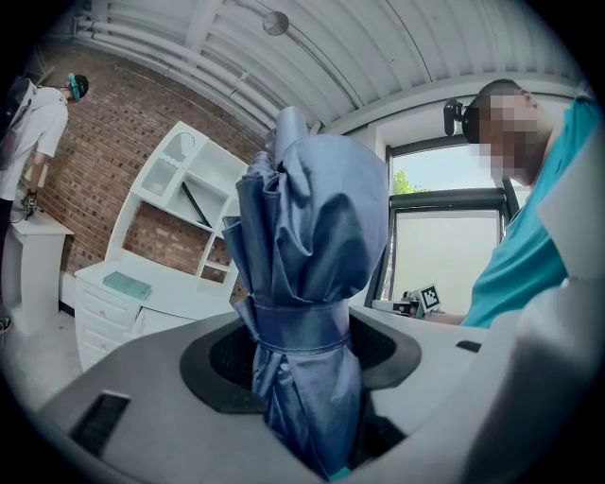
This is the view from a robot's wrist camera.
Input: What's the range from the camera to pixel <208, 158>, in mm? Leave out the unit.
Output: 1092
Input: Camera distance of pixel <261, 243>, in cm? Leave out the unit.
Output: 7.4
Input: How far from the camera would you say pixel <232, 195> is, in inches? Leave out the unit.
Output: 42.4
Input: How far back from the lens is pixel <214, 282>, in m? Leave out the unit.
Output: 1.218
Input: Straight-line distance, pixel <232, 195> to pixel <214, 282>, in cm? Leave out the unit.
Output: 83.3
